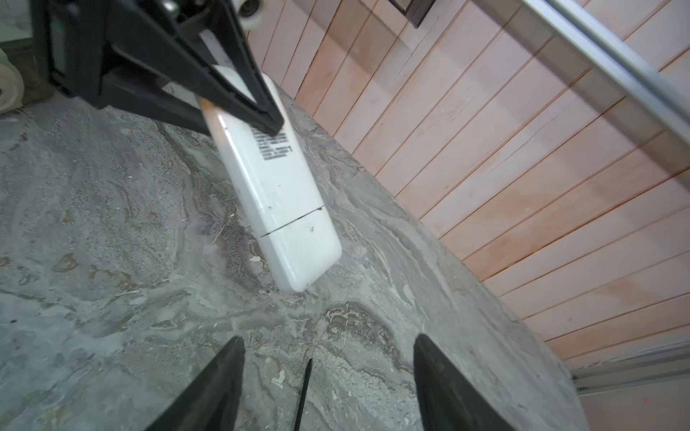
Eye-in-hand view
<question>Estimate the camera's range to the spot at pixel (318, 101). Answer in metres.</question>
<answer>0.598 metres, roughly.</answer>
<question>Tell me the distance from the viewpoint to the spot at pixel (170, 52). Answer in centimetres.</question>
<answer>The spot at pixel (170, 52) sits about 10.1 centimetres away.</answer>
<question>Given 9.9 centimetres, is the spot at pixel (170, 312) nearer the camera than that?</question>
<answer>no</answer>
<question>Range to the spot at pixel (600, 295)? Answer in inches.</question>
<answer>It's 19.0 inches away.</answer>
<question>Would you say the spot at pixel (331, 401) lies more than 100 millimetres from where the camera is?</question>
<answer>yes</answer>
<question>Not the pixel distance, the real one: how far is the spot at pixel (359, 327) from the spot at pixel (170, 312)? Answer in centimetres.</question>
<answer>My estimate is 20.7 centimetres.</answer>
